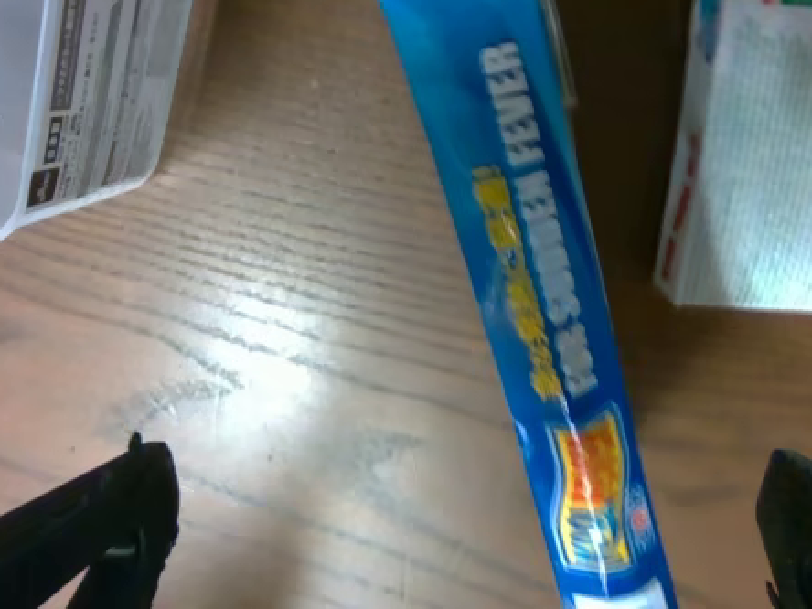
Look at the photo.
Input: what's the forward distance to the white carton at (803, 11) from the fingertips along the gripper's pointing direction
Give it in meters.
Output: 0.094 meters
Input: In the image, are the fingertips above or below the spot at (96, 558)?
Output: above
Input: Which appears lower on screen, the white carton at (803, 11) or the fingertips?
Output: the fingertips
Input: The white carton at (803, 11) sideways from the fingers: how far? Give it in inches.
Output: right by 3.4 inches
